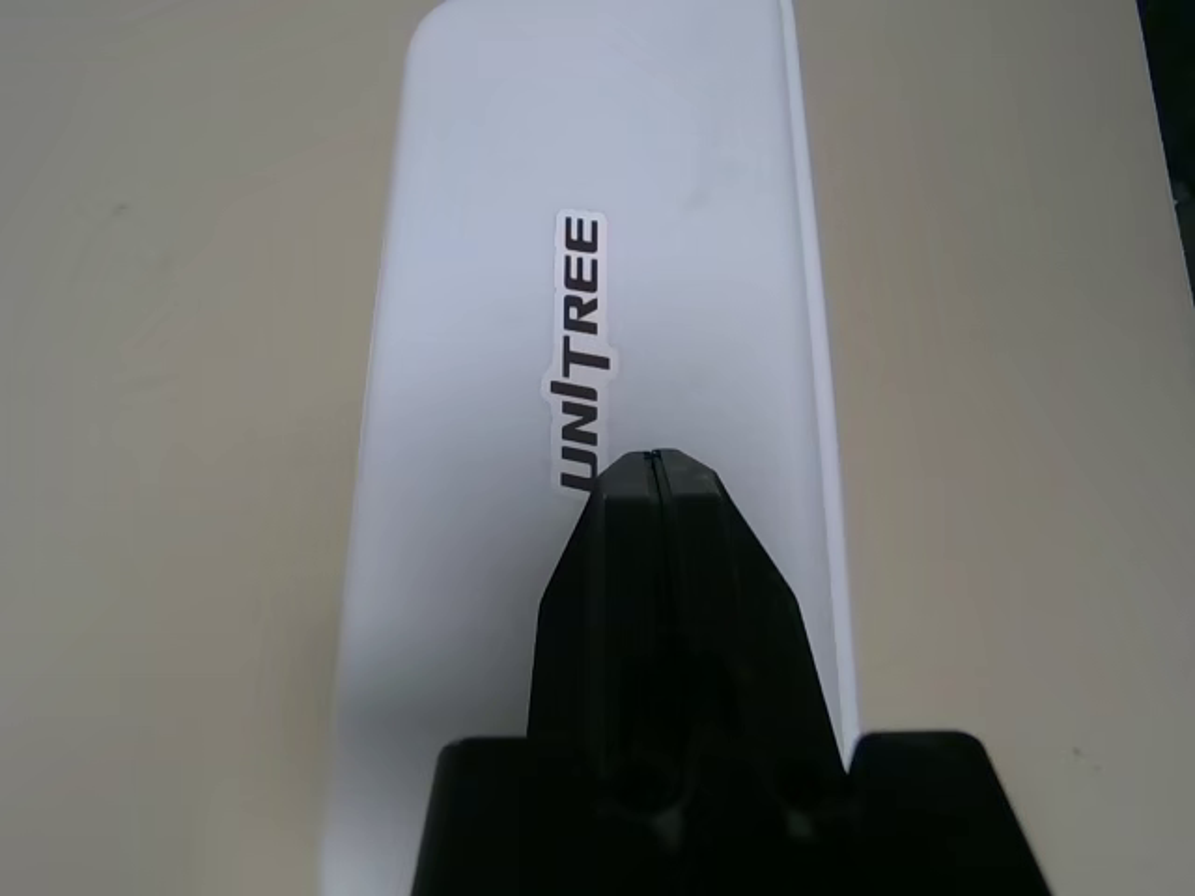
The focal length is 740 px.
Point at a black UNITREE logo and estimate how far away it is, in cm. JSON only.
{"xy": [583, 368], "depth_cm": 13.2}
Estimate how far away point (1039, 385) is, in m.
0.14
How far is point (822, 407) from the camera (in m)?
0.14
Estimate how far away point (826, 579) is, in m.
0.13
